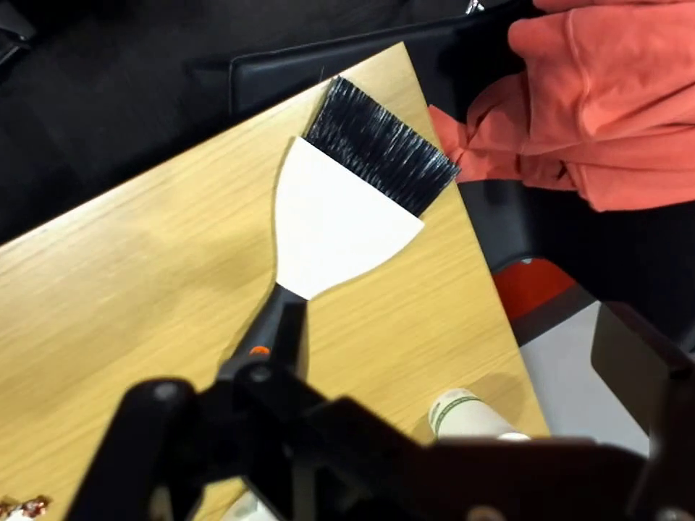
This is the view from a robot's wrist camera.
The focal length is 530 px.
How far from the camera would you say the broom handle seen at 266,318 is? ~490 millimeters
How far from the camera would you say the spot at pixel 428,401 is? ~609 millimeters
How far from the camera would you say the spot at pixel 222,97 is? ~1194 millimeters
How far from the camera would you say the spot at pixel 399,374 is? ~586 millimeters
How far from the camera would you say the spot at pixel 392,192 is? ~495 millimeters
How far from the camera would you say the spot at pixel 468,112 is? ~802 millimeters
